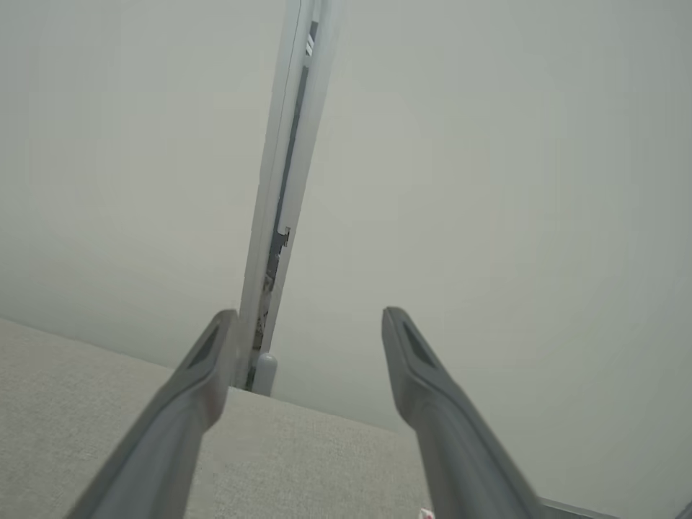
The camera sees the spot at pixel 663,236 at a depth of 55.3 centimeters.
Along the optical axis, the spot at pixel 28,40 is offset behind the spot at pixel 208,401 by 44.7 centimeters.
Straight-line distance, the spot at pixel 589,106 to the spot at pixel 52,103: 81.1 centimeters.
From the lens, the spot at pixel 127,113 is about 55.0 centimeters away.
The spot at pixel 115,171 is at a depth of 57.5 centimeters.
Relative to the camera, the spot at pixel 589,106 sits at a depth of 52.1 centimeters.
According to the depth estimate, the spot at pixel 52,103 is 54.8 centimeters from the camera.
